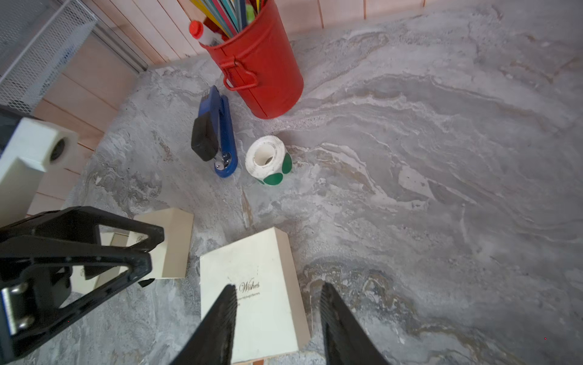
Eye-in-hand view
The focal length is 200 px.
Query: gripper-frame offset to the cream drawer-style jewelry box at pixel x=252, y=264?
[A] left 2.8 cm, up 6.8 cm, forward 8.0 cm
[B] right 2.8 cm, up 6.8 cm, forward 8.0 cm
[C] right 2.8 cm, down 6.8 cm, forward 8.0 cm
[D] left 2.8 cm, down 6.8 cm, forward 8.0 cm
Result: D
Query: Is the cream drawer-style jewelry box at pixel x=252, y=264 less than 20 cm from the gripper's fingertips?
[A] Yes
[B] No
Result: A
